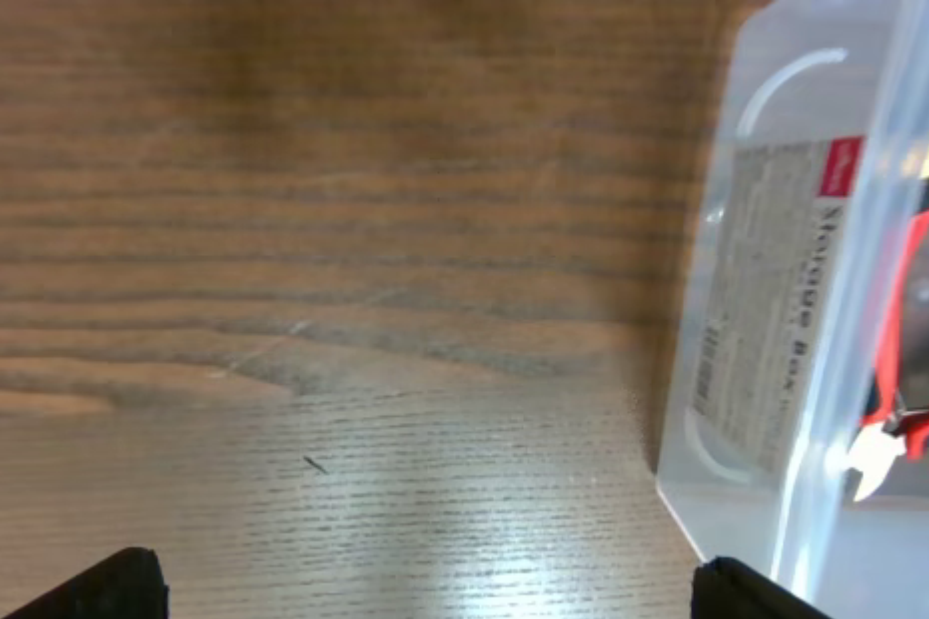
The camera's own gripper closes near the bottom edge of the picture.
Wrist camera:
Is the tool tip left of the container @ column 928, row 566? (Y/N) Y.
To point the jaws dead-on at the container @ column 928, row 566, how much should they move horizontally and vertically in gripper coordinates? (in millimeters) Right 197 mm, then down 112 mm.
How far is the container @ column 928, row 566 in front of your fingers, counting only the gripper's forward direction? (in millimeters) About 122 mm.
